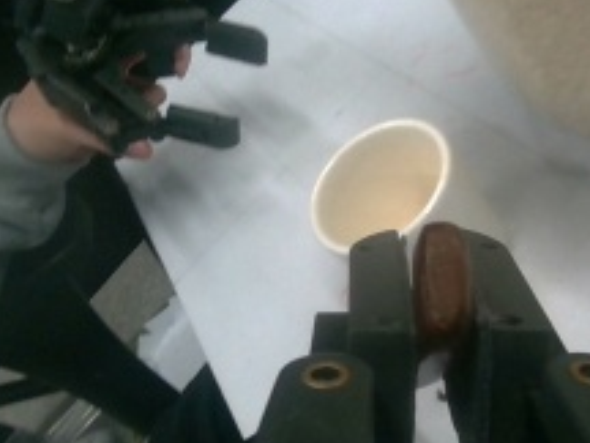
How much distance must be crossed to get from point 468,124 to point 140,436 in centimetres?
43.8

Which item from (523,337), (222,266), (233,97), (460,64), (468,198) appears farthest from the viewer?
(233,97)

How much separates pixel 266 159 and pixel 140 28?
0.372ft

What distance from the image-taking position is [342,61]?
0.417 m

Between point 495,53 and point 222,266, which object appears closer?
point 495,53

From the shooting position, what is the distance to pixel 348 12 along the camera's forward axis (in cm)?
44.5

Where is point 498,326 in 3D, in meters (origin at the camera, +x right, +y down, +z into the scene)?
(0.027, 0.014, 0.075)

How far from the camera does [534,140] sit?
0.279 m

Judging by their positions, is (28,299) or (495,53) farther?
(28,299)

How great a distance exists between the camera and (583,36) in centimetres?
18.2

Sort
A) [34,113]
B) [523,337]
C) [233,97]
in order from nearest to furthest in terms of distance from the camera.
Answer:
[523,337]
[34,113]
[233,97]

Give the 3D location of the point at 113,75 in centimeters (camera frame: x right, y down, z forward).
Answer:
(-10.9, -8.8, 38.1)

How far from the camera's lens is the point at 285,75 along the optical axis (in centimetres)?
45.4

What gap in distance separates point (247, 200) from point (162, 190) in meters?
0.101

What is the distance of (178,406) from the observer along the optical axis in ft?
1.504

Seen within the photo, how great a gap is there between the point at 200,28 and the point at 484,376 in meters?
0.374

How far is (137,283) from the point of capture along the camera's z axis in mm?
1514

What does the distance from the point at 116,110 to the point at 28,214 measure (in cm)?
13.1

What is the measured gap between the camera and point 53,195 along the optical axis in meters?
0.470

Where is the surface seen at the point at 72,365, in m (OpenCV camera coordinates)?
(-0.185, 0.122, 0.520)

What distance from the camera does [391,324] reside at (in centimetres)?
8.0

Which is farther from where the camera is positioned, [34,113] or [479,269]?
[34,113]

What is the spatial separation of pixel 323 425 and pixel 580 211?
218mm
